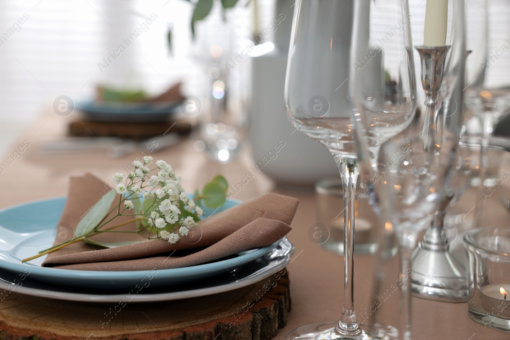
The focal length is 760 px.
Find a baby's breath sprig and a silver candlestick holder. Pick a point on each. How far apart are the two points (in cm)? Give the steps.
Baby's breath sprig: pixel (147, 206), depth ≈ 60.9 cm
Silver candlestick holder: pixel (435, 239), depth ≈ 63.9 cm
Offset in the image plane ≈ 23.9 cm
Depth offset = 63.9 - 60.9 = 3.0 cm
Straight-line distance = √(offset in the image plane² + depth offset²) = √(23.9² + 3.0²) = 24.1 cm
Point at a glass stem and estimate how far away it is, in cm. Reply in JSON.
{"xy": [349, 245], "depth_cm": 53.8}
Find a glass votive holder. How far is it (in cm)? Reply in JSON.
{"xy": [336, 217], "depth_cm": 73.2}
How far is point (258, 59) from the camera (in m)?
0.930
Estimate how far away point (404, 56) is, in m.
0.511
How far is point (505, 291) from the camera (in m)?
0.555
